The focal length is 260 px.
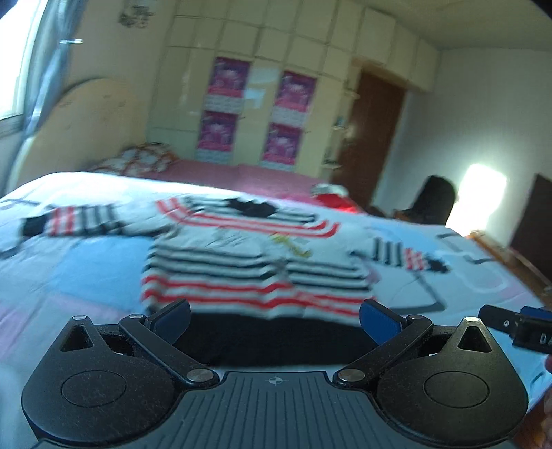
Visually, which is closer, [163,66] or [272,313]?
[272,313]

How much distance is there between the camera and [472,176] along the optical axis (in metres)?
2.19

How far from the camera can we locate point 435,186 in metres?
2.62

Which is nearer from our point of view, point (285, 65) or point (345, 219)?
point (345, 219)

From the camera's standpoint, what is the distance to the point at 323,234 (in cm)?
67.4

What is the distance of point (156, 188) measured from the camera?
71.3 cm

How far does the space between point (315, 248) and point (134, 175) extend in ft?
4.00

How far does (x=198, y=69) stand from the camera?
7.352 feet

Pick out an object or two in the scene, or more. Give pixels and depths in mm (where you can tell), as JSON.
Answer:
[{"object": "patterned pillows", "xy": [145, 160]}, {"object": "small knitted sweater", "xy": [255, 262], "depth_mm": 487}, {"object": "cream headboard", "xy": [79, 127], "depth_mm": 1048}]

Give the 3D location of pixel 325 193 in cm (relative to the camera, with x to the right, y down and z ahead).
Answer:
(36.6, -36.3, 190.9)

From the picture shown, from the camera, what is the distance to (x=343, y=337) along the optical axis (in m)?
0.36

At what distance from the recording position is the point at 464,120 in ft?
7.30

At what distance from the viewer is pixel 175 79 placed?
2235 millimetres

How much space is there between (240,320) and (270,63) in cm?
285.5

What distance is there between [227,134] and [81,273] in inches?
104.84

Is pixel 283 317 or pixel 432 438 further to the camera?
pixel 283 317

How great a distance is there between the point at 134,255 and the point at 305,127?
278.7 cm

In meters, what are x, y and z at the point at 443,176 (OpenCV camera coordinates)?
(2.039, -0.797, 2.632)
